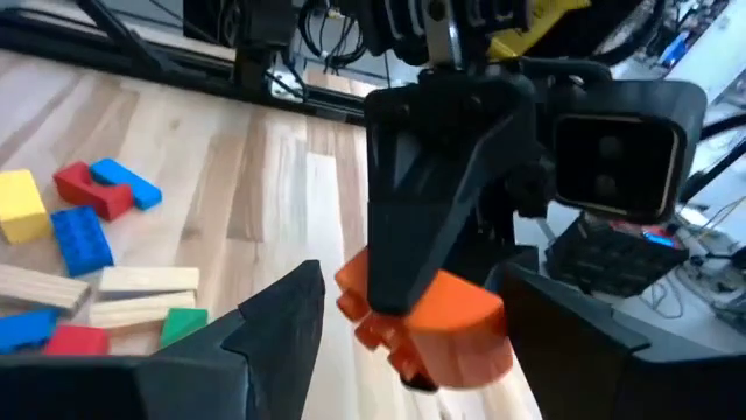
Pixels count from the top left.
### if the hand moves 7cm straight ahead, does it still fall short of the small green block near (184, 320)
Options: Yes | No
Yes

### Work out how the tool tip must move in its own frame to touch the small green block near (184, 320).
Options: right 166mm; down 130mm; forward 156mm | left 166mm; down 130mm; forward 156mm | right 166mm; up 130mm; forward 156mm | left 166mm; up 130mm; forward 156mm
left 166mm; down 130mm; forward 156mm

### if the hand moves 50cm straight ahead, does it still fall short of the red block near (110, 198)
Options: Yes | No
No

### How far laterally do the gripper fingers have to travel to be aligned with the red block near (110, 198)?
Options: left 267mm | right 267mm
left 267mm

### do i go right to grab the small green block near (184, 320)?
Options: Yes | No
No

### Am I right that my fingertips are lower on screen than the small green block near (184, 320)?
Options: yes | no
no

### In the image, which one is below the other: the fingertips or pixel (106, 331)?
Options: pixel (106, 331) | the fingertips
pixel (106, 331)

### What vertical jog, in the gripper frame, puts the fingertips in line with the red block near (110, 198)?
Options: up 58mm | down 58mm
down 58mm

